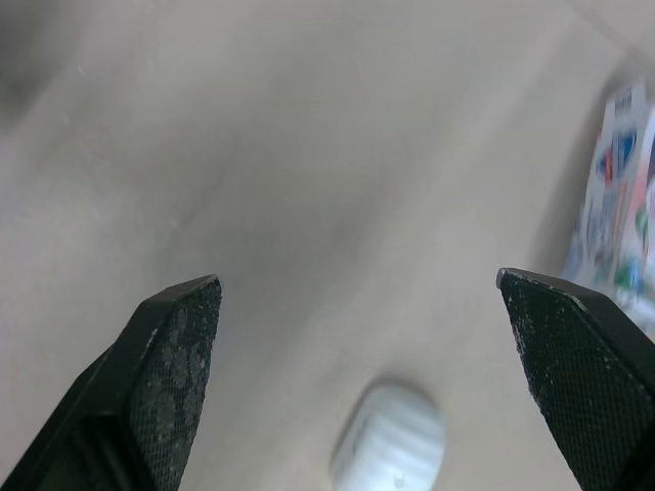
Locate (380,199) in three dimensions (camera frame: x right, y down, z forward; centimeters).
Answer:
(2.6, -2.4, 20.9)

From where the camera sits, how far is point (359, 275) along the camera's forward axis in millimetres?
209

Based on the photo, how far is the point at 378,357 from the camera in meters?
0.209

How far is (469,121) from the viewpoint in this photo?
0.212 metres

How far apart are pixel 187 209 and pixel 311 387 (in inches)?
4.33

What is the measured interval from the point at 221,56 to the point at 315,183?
3.15 inches

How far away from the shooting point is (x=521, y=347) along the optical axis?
92 millimetres

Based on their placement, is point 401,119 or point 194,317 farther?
point 401,119

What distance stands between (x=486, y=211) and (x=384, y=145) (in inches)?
2.54

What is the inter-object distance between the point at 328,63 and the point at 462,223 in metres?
0.109

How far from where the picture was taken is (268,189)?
8.06 inches

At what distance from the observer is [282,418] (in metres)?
0.204

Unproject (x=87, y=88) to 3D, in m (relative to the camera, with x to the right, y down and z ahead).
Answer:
(-0.120, -0.079, 0.198)

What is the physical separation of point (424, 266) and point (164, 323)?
0.163 metres

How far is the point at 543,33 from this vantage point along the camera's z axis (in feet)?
0.714

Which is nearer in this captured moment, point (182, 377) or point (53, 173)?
point (182, 377)

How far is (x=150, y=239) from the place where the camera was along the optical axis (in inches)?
7.84

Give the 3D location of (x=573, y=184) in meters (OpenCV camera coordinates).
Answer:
(0.133, -0.034, 0.218)

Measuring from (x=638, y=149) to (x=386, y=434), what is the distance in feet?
0.586

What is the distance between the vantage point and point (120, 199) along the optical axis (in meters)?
0.199
